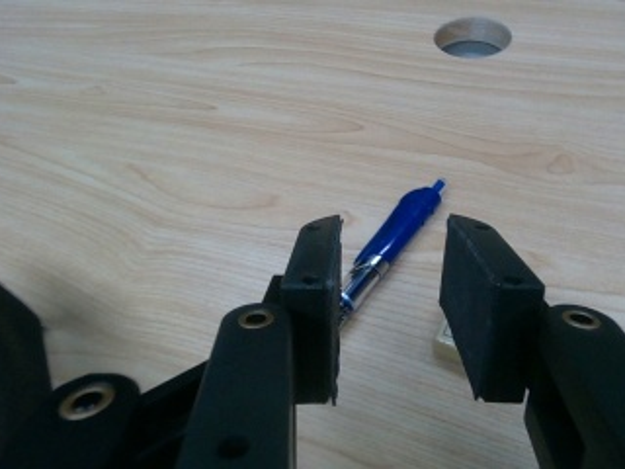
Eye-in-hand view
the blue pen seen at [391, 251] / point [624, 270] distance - 9.4 centimeters
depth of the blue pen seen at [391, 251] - 17.7 centimeters
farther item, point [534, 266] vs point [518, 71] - Point [518, 71]
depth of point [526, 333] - 7.4 centimeters
